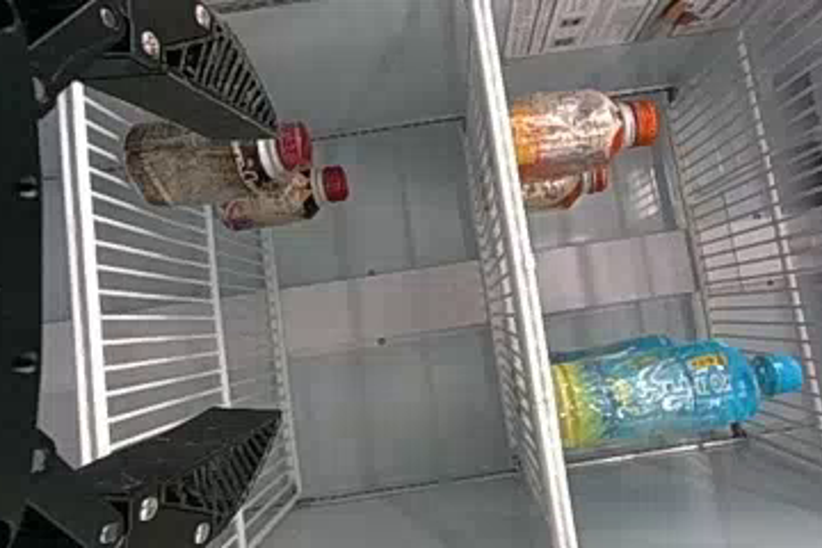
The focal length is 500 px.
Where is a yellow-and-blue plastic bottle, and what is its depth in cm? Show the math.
Pixel: (656, 387)
Opposite edges: (673, 343), (686, 433)
Size in the image = sqrt((686 - 673)^2 + (433 - 343)^2) = 91 px
True size: about 6.8 cm
Distance = focal length * true size / size in the image = 500 * 6.8 / 91 = 37.4 cm
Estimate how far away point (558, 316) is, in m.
0.667
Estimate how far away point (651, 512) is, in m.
0.453
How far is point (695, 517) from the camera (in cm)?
43.0
